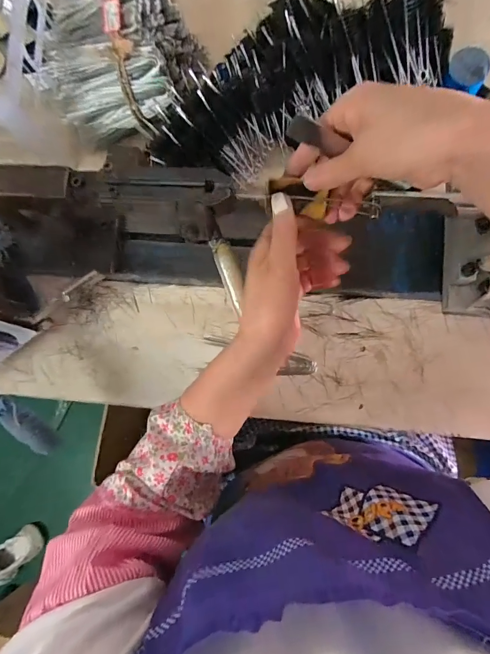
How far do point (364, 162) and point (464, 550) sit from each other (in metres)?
0.253

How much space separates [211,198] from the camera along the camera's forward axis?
29.2cm

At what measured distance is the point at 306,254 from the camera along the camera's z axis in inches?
12.86

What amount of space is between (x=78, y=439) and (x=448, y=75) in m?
1.488

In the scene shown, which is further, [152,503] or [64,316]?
[64,316]

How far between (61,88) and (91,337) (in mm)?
333

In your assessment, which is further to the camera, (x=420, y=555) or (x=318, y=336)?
(x=318, y=336)

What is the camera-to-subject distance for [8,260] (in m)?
0.427

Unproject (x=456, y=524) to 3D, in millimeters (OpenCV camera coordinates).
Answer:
(134, 124, 201)

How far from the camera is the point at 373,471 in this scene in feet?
0.880

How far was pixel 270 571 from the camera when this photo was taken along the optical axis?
0.586 ft

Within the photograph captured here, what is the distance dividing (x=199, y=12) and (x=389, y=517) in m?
0.625

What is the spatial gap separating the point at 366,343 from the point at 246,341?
0.204 metres

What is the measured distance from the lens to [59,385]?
0.461 metres

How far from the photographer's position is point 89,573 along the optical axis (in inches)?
8.88

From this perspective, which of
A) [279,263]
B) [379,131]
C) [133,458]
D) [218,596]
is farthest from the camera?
[133,458]

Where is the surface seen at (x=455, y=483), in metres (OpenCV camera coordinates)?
(0.158, 0.118, 0.242)

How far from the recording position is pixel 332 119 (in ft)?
0.816

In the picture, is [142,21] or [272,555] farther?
[142,21]

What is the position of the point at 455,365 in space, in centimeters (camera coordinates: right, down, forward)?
(26.1, 4.9, 40.2)

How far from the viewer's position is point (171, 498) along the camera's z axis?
11.05 inches

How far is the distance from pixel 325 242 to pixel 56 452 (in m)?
1.344

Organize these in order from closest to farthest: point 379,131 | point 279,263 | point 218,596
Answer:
1. point 218,596
2. point 379,131
3. point 279,263
